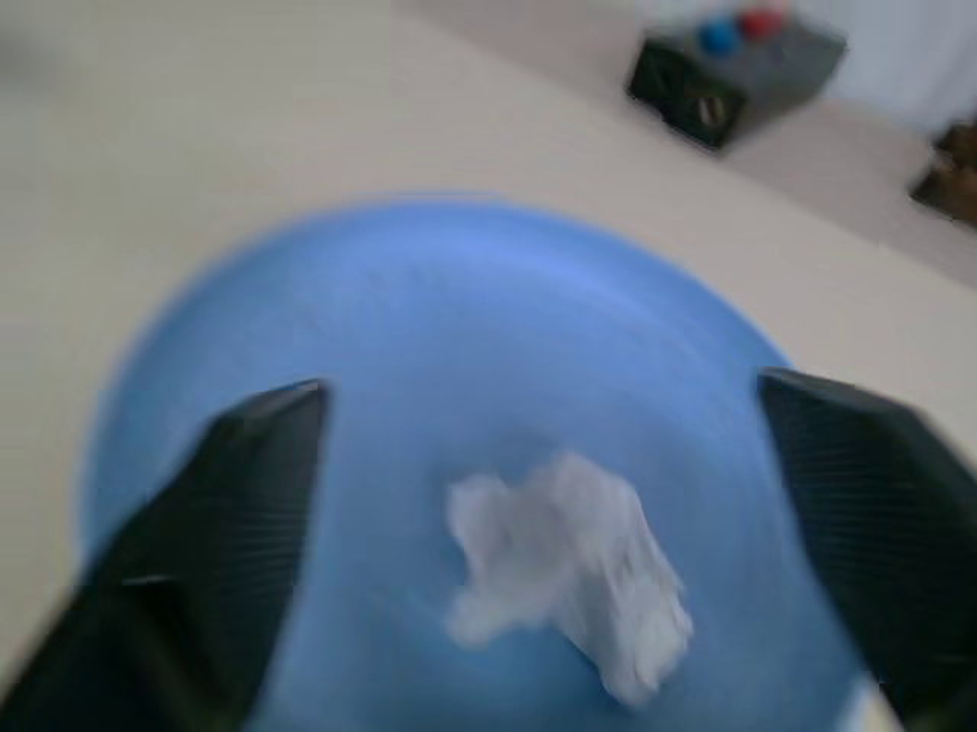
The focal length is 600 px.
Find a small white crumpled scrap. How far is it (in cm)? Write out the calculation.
Position in the image: (565, 572)
Endpoints: (449, 523), (684, 609)
Size in pixels = √((684 - 449)² + (609 - 523)²) = 250 px
Real size ≈ 6.3 cm
Distance from the camera = focal length × real size / size in pixels = 600 × 6.3 / 250 = 15.1 cm
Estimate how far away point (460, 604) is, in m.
0.145
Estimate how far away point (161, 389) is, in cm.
15.3
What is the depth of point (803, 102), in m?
0.437
